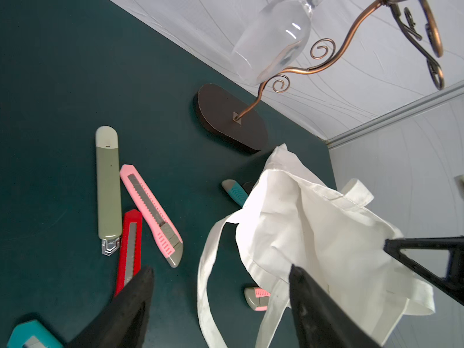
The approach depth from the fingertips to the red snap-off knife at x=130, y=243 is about 12.7 centimeters.
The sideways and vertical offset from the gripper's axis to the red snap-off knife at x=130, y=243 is 12.1 centimeters to the left and 11.0 centimeters down.
